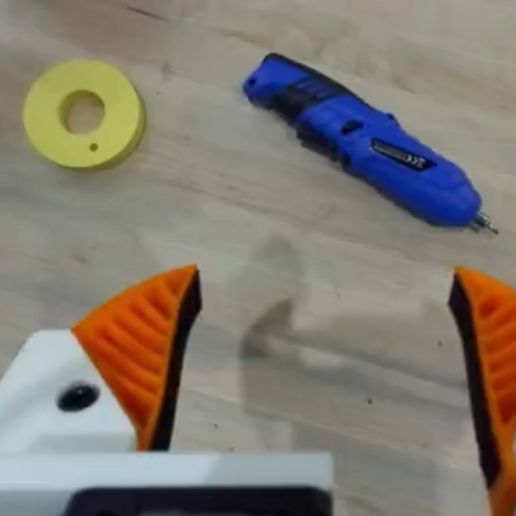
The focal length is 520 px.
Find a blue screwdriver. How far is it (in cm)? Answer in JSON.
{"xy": [344, 129], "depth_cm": 39.8}
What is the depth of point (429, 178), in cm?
39.4
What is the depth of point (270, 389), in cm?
40.9
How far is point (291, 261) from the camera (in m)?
0.422
